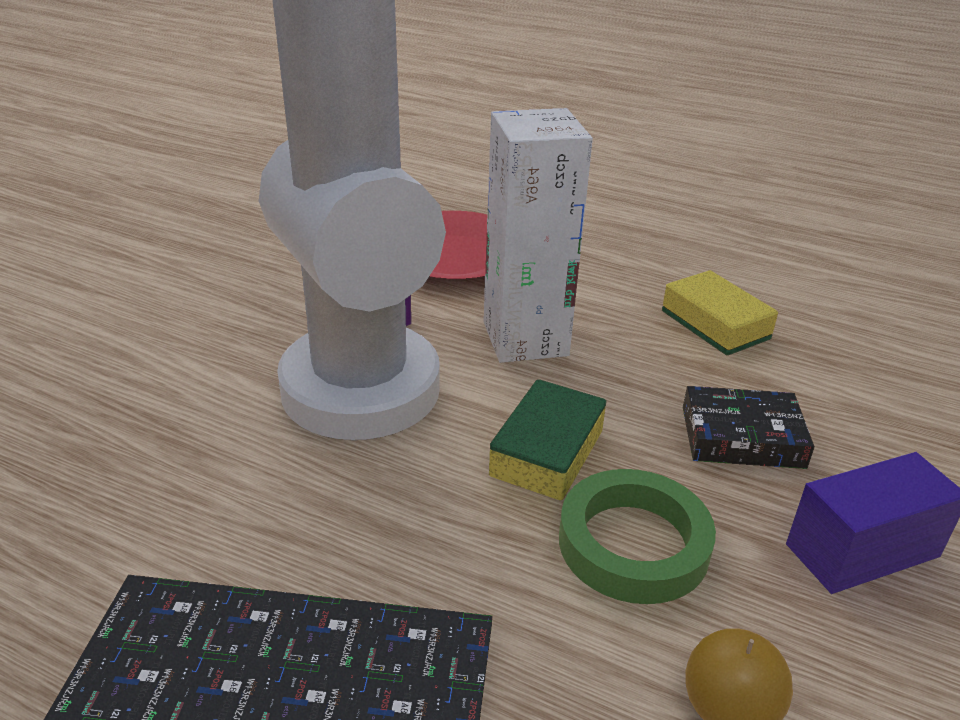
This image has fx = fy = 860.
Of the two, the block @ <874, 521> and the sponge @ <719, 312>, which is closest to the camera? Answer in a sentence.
Between the block @ <874, 521> and the sponge @ <719, 312>, the one that comes first in depth is the block.
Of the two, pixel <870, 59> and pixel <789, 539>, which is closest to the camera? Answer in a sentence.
Between pixel <870, 59> and pixel <789, 539>, the one that comes first in depth is pixel <789, 539>.
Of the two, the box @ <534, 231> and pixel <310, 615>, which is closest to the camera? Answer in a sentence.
Between the box @ <534, 231> and pixel <310, 615>, the one that comes first in depth is pixel <310, 615>.
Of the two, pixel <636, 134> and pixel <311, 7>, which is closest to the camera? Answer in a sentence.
Between pixel <636, 134> and pixel <311, 7>, the one that comes first in depth is pixel <311, 7>.
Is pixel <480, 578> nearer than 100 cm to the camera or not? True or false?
True
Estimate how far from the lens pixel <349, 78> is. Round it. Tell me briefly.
Pixel <349, 78> is at a depth of 57 cm.
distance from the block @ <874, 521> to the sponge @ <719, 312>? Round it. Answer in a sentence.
The estimated distance from the sponge @ <719, 312> to the block @ <874, 521> is 31 cm.
